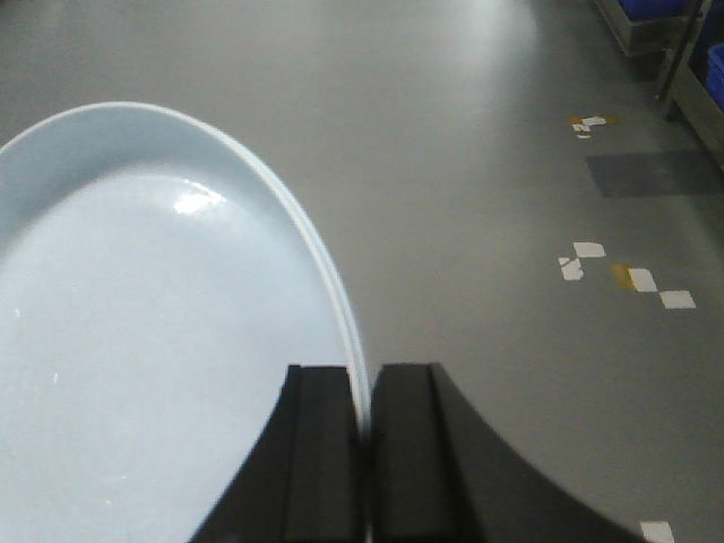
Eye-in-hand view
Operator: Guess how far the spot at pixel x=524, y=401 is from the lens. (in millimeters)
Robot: 1080 mm
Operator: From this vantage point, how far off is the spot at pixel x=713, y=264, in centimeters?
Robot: 144.0 cm
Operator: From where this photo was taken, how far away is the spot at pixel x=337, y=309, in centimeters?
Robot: 12.5 cm
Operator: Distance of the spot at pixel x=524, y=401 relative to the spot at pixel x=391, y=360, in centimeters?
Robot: 56.0 cm
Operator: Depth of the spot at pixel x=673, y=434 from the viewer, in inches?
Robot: 52.3 in
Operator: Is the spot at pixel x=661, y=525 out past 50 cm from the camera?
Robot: yes
